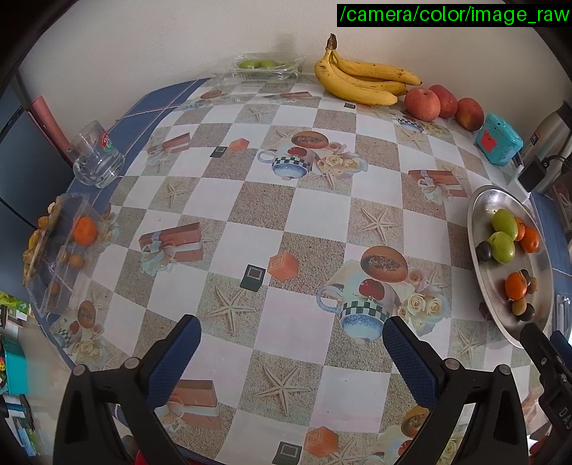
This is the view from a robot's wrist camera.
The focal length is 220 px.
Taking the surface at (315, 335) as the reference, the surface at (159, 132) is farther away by 13.9 centimeters.
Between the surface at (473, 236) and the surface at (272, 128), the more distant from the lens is the surface at (272, 128).
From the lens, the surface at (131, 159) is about 31.2 centimeters away.
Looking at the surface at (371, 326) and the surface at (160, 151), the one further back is the surface at (160, 151).
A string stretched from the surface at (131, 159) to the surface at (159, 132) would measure 7.6 centimeters.
